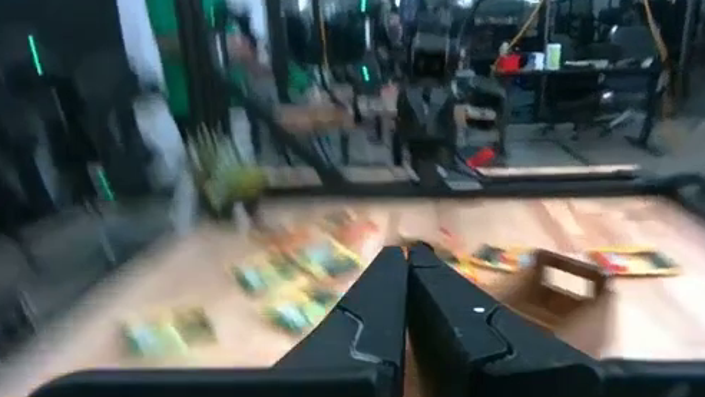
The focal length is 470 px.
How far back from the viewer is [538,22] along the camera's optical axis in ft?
13.35

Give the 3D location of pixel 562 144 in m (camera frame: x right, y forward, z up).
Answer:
(1.910, 4.158, 0.494)

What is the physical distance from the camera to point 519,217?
66.0 cm

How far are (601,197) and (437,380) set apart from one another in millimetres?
744

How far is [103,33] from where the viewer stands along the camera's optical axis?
2.67m

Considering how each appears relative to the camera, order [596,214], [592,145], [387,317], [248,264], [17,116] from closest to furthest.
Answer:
1. [387,317]
2. [248,264]
3. [596,214]
4. [17,116]
5. [592,145]

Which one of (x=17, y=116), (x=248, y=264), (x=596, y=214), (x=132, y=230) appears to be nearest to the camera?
(x=248, y=264)

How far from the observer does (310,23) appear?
8.374ft

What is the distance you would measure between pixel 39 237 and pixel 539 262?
292.4cm

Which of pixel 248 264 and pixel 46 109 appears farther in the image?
pixel 46 109

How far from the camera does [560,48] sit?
4108mm

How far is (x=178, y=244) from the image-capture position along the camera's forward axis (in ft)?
2.10

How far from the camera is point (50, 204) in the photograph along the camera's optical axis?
2.52 m

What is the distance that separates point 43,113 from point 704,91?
508.0 cm

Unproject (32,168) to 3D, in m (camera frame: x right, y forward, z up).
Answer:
(-1.638, 2.431, 0.154)

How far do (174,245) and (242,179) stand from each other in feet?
0.42

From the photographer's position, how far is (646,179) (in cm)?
72.3

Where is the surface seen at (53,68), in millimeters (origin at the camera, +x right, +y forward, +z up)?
(-1559, 2470, 682)

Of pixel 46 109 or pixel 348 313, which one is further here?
pixel 46 109

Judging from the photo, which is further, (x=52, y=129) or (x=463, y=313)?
(x=52, y=129)

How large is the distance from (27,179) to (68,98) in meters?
0.47

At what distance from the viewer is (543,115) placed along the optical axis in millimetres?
4283

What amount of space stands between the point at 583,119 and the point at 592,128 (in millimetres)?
116
